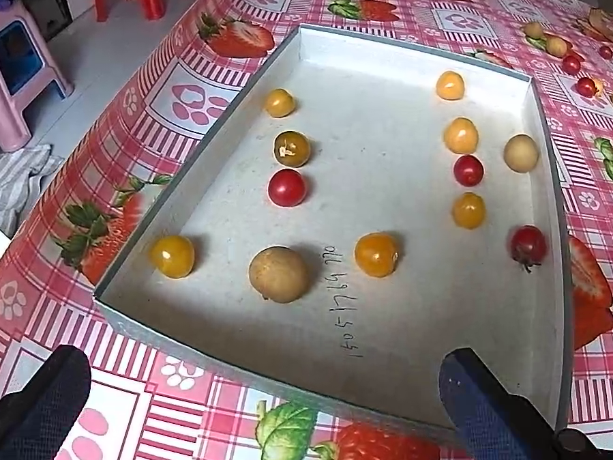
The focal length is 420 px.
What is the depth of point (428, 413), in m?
0.163
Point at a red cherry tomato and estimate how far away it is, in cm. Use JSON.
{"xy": [286, 190], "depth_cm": 23.2}
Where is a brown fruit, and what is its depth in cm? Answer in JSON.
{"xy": [279, 277], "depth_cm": 18.7}
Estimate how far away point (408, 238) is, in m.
0.224
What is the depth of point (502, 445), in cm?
6.7
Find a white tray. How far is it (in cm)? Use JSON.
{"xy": [369, 113], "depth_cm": 30.0}
